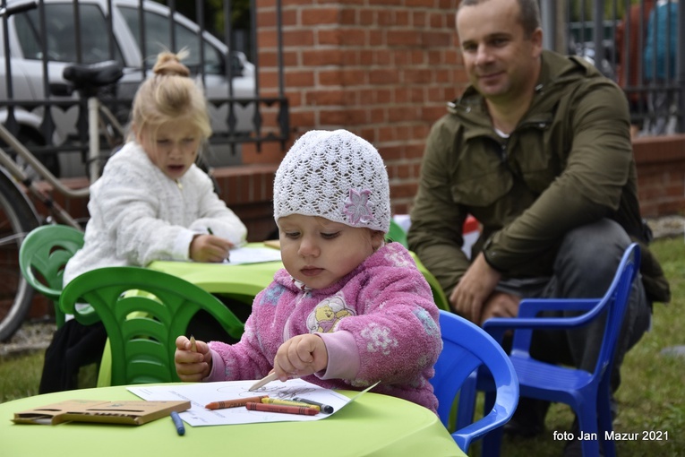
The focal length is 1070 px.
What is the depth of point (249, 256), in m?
3.31
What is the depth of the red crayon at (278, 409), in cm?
171.9
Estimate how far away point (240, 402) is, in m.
1.76
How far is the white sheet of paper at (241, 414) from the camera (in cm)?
181.6
